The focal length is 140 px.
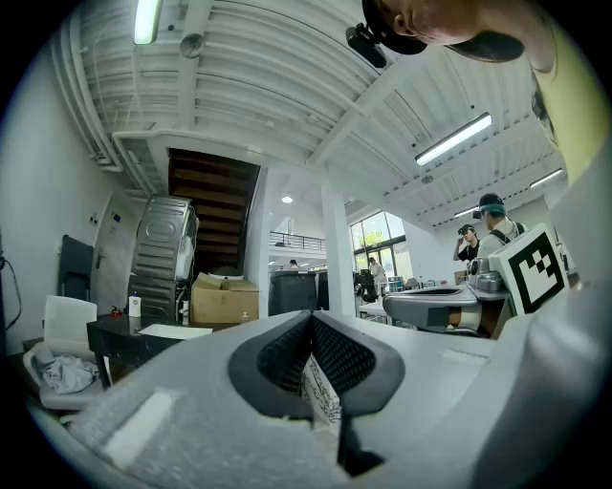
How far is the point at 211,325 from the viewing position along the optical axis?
2.801ft

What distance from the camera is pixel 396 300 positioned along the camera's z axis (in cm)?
14.4

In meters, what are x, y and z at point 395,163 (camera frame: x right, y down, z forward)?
(1.383, -1.257, 1.945)

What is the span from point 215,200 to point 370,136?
2362mm

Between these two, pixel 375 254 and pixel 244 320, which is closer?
pixel 244 320

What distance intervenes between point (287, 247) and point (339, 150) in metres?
5.601

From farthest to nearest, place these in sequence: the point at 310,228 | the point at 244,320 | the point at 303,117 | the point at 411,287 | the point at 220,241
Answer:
1. the point at 310,228
2. the point at 411,287
3. the point at 220,241
4. the point at 303,117
5. the point at 244,320

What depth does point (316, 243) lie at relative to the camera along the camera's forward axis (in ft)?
24.250

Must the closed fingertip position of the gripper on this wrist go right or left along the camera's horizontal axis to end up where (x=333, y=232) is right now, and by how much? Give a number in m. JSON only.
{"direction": "right", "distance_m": 0.297}

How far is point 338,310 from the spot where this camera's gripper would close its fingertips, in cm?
163.2

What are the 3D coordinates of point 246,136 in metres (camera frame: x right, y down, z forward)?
(-0.739, -1.256, 1.403)

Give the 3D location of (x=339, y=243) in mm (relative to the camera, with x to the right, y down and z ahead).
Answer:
(377, 11, 1728)

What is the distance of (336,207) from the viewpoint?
6.127 feet

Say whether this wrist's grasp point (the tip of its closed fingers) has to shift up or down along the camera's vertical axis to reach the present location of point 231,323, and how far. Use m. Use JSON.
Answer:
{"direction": "down", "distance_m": 0.584}

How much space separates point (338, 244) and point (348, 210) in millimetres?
5780

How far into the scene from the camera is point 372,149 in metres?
1.716

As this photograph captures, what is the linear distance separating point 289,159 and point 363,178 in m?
1.394

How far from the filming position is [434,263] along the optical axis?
173.26 inches

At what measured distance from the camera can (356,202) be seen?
6.707 m

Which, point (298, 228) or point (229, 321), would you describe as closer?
point (229, 321)

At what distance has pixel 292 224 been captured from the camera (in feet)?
23.311

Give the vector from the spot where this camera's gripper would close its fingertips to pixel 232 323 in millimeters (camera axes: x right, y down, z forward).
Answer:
(-608, 590, 867)

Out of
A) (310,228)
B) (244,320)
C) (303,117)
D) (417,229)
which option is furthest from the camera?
(310,228)

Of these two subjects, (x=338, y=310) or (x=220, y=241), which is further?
(x=220, y=241)

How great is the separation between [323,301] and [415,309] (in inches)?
76.09

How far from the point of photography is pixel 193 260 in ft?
4.786

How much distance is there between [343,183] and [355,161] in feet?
1.278
